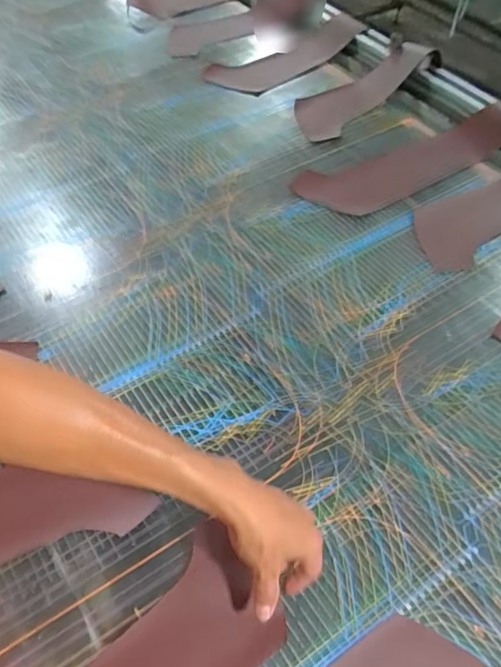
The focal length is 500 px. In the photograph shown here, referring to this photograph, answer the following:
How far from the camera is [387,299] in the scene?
72.7cm

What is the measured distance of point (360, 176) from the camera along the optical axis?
89.8 cm

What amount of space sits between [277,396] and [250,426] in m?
0.054

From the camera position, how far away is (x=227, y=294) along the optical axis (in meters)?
0.727

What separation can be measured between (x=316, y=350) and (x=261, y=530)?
12.41 inches

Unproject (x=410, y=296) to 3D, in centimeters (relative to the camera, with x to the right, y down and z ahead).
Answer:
(22.5, -4.9, 73.0)

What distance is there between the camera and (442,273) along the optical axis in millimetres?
762

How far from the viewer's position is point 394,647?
45.9cm

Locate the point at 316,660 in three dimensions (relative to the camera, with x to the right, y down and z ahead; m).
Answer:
(0.062, 0.307, 0.451)

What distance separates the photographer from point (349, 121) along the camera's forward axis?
982mm

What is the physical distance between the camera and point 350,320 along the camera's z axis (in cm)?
70.4

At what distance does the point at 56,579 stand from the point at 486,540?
448 millimetres

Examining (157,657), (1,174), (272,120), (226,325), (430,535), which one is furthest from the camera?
(272,120)

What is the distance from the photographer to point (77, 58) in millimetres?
1078

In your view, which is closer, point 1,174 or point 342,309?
point 342,309

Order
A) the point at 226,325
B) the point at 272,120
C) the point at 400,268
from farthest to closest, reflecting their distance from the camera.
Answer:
the point at 272,120 → the point at 400,268 → the point at 226,325

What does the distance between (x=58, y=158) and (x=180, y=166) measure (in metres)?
0.215

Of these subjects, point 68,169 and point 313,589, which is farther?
point 68,169

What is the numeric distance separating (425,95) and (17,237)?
2.506ft

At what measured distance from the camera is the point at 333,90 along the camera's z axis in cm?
104.2

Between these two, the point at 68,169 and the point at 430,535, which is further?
the point at 68,169

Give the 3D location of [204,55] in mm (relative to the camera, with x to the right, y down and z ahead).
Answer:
(-104, -608, 1159)

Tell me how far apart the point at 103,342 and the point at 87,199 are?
0.974ft
